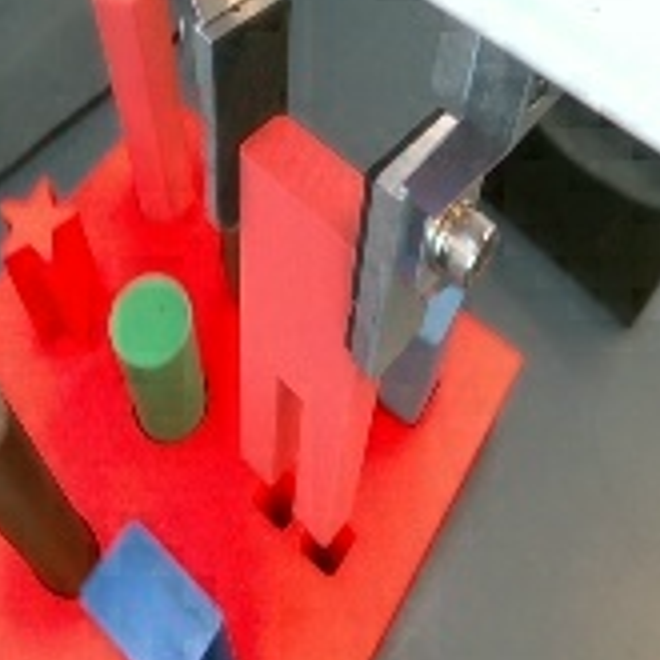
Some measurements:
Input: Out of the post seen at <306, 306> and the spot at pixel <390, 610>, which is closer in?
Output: The post seen at <306, 306>.
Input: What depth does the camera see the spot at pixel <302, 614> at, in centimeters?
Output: Approximately 24.7 cm.
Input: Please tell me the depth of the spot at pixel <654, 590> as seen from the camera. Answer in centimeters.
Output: Approximately 31.0 cm.
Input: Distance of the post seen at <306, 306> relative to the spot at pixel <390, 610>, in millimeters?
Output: Approximately 130 mm.
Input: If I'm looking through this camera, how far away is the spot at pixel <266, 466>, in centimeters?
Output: Approximately 22.4 cm.
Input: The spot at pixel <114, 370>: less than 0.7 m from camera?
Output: Yes.
